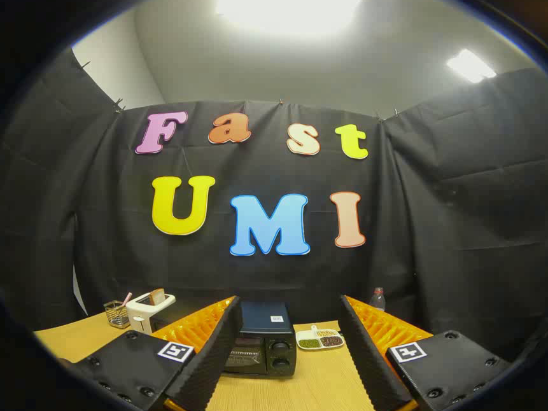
What's the depth of the black toaster oven near 263,344 in this frame? I need it in cm. A rough figure will do. Spell it out. Thirty-four centimetres.
Depth reading at the small white divided dish near 319,340? I need it in cm. A rough figure will do. Spell it out. Fifty-six centimetres.
How far back from the lens is the spot at 226,266? I need it in cm. A rough figure will do. Spell it out. Eighty-seven centimetres.
Is the spot at 196,120 or the spot at 419,307 the nearer one? The spot at 419,307.
Estimate how far the spot at 228,268 lies from the small white divided dish near 319,340 in the physical scene. I need it in cm. A rough figure will do. Spell it out. Fifty-two centimetres.
